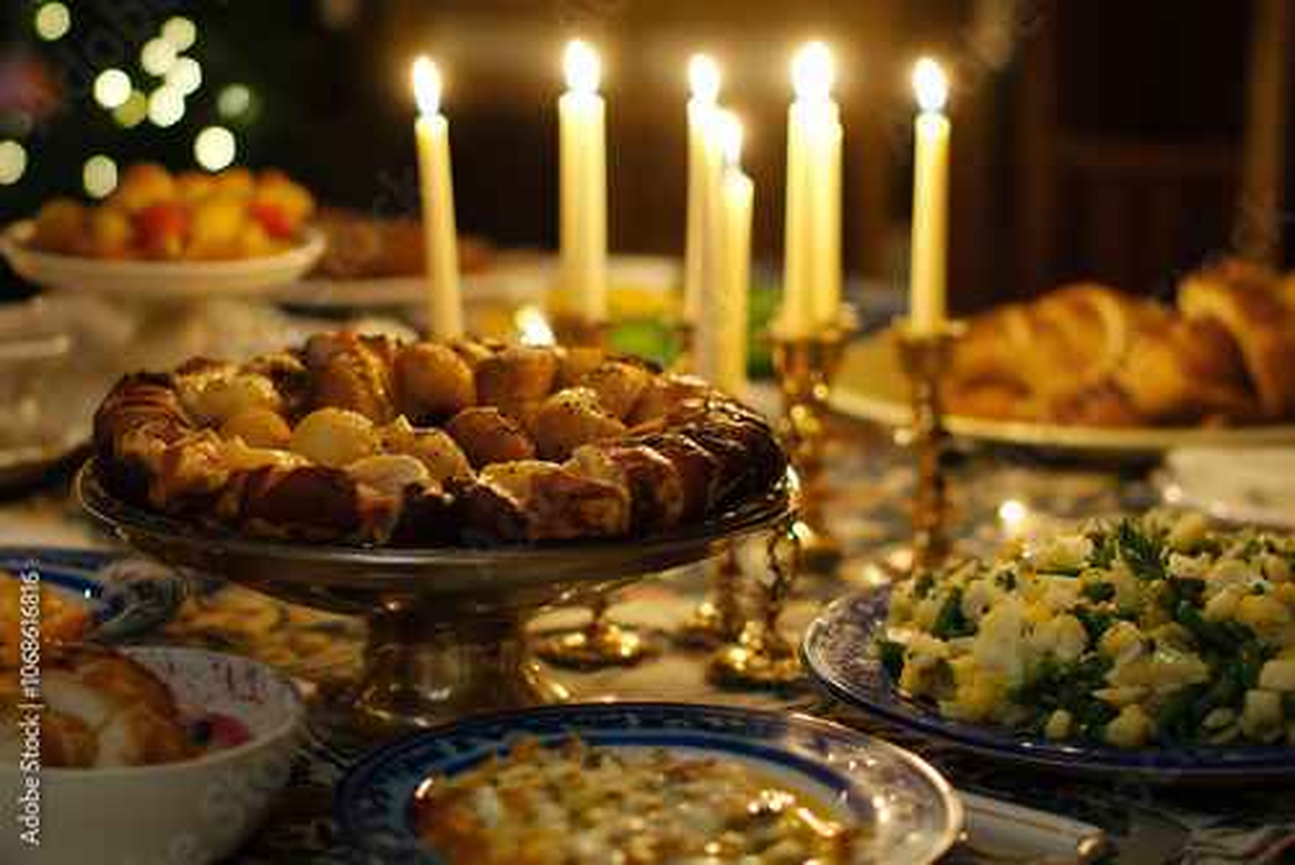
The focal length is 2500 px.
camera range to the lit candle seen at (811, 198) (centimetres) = 132.1
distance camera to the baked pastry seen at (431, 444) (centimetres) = 106.0
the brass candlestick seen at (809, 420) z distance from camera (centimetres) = 135.0
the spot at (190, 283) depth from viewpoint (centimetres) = 153.7
